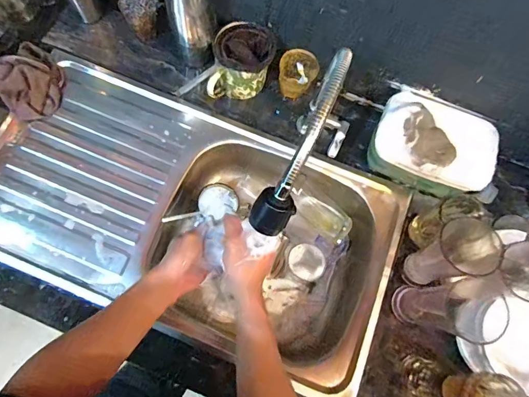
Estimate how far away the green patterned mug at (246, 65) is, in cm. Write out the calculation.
Opposite edges: (241, 21), (241, 100)
Physical span: about 14.9 cm
Span in the image = 100 - 21 = 79 px
Focal length: about 370 px
Depth = focal length * physical span / span in the image = 370 * 14.9 / 79 = 69.8 cm
